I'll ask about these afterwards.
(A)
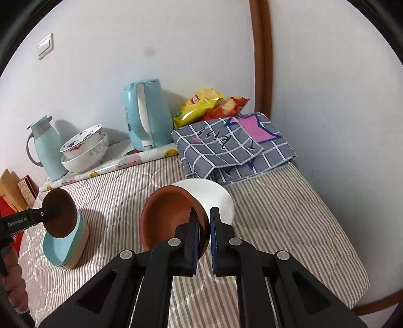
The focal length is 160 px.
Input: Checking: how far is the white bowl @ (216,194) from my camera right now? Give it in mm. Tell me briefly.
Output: Roughly 246 mm from the viewpoint.
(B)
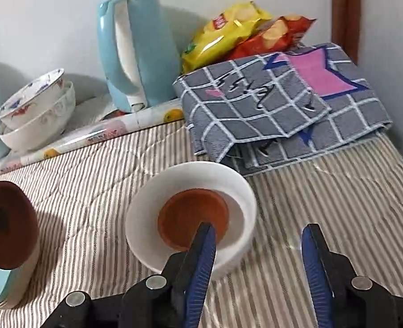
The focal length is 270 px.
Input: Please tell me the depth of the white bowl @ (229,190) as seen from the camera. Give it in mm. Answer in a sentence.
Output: It's about 265 mm away.
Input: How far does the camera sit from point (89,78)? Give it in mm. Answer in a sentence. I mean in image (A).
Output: It's 355 mm away.
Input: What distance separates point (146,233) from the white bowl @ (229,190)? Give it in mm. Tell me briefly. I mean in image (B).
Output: Best guess: 91 mm.
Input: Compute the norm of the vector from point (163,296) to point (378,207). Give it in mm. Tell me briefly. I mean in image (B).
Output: 272 mm or so.
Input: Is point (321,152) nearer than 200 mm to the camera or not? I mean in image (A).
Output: No.
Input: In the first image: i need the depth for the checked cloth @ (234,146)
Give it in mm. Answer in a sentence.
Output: The checked cloth @ (234,146) sits about 361 mm away.
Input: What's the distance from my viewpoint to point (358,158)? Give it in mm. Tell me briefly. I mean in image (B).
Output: Around 306 mm.
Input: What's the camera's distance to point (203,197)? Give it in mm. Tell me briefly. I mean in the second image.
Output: Somewhere near 276 mm.
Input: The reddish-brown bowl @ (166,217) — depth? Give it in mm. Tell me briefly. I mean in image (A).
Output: 121 mm, roughly.
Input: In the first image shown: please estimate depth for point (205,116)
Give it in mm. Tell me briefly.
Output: Approximately 456 mm.
